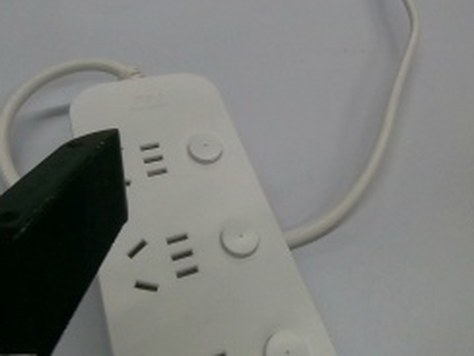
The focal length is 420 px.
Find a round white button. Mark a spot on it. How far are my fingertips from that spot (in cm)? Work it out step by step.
Where the fingertips would meet: at (294, 150), depth ≈ 11.4 cm
Round white button: at (239, 236), depth ≈ 15.7 cm
Forward = object depth - fingertip depth = 15.7 - 11.4 = 4.3 cm
Right of the fingertips ≈ -1.7 cm
Down from the fingertips ≈ 3.5 cm
Total distance = √(forward² + right² + down²) = √(4.3² + (-1.7)² + 3.5²) = 5.8 cm
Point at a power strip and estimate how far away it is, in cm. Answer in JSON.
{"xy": [204, 294], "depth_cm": 14.2}
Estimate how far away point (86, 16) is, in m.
0.29
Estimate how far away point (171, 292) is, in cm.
14.1
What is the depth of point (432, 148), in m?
0.27
